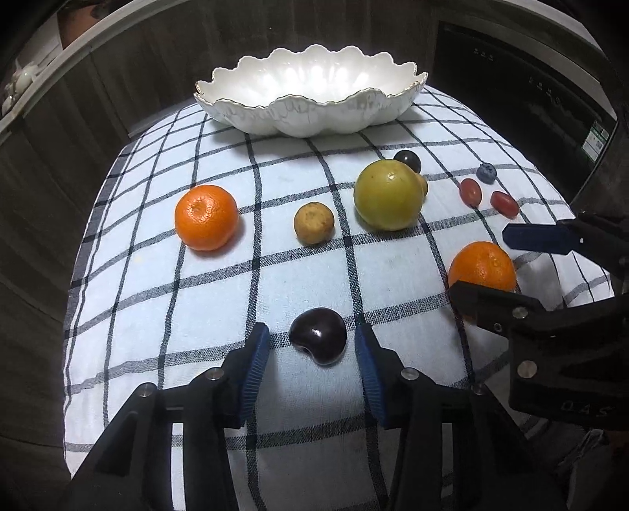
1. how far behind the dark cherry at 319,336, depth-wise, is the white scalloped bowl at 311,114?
5.7 centimetres.
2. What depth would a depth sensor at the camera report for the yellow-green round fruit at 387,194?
13.4 centimetres.
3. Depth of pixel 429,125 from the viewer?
23.6 centimetres.
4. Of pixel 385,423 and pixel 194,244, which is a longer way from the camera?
Pixel 194,244.
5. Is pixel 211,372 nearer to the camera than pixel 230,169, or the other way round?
Pixel 211,372.
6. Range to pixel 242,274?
15.0 centimetres.
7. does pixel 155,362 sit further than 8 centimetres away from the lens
Yes.
